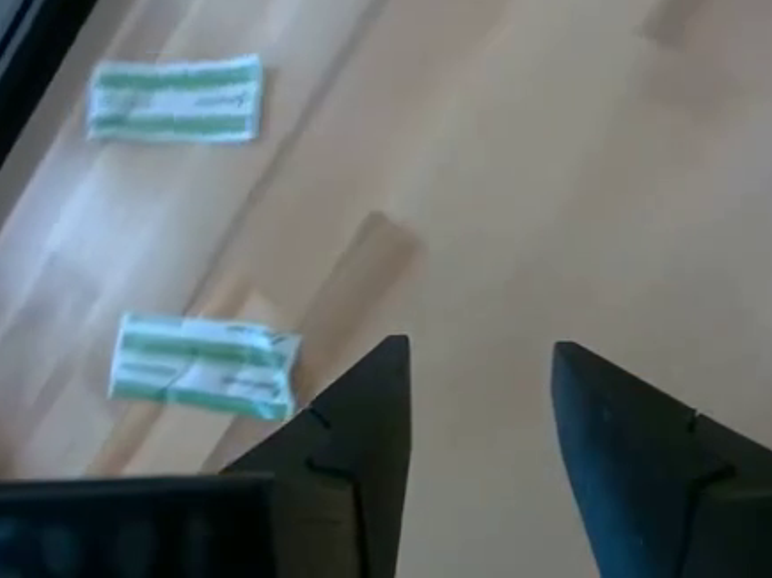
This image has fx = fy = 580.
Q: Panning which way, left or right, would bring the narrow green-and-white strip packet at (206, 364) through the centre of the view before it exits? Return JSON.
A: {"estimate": "left"}
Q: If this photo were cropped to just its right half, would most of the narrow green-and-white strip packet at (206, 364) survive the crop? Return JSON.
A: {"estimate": "no"}
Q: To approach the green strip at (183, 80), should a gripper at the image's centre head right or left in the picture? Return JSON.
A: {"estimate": "left"}
